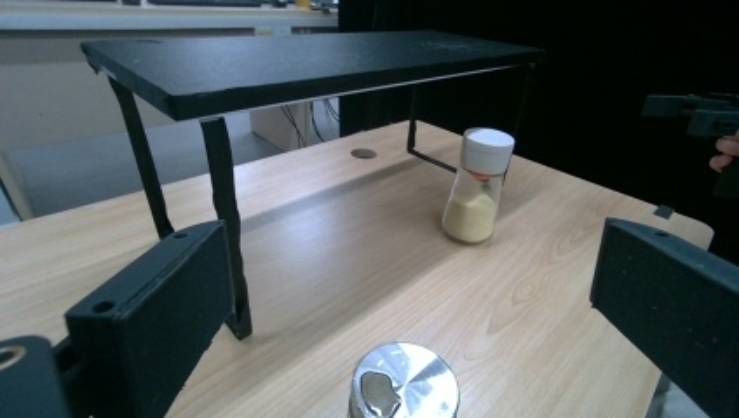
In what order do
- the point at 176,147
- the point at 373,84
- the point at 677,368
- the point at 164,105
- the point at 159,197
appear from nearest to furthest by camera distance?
the point at 677,368, the point at 164,105, the point at 373,84, the point at 159,197, the point at 176,147

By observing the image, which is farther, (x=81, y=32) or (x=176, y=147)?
(x=176, y=147)

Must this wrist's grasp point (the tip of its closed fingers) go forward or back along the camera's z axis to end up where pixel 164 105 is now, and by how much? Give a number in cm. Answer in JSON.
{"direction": "forward", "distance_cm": 13.8}

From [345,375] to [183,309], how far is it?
0.332m

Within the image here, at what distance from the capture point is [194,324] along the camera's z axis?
7.7 centimetres

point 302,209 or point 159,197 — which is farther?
point 302,209

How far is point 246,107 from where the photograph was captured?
28.0 cm

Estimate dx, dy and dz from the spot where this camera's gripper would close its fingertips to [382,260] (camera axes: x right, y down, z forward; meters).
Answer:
(0.009, 0.065, 0.426)

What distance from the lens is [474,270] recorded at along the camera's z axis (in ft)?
1.743

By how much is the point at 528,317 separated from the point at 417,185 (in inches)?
14.44

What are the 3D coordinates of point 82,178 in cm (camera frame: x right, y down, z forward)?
(-143.3, -15.6, 187.7)

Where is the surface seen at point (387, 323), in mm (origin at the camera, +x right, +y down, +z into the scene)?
(21, 131, 437)

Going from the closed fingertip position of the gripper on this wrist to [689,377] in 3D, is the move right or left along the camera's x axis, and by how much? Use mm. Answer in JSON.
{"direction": "right", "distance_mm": 53}

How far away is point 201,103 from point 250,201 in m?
0.423

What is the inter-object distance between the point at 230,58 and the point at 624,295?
374 millimetres

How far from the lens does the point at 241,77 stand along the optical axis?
0.984 ft

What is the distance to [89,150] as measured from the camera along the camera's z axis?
2159 millimetres

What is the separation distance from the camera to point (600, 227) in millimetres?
654

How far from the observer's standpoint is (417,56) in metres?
0.448

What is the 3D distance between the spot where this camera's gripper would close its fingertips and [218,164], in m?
0.200

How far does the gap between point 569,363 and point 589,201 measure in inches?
17.57

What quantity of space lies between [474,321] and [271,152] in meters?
2.023

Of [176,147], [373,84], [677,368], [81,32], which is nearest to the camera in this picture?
[677,368]

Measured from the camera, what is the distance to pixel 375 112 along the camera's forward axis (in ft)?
6.008

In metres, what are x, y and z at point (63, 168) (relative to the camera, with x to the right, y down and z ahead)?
(-1.597, -0.218, 1.961)

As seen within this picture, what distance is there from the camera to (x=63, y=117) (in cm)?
137.6

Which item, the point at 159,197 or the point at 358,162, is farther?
the point at 358,162
